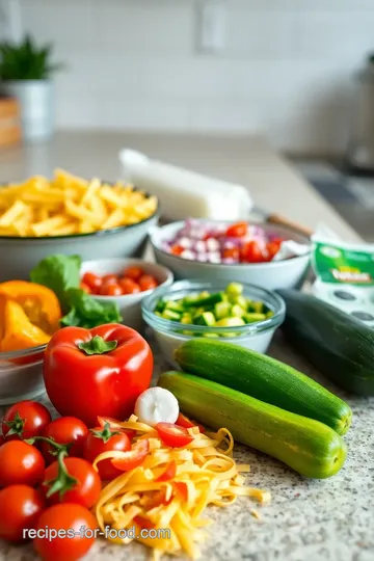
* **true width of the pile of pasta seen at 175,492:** 119 mm
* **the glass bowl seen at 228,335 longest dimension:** 128 mm
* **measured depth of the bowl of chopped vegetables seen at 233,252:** 1085 mm
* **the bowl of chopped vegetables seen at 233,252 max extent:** 164 mm
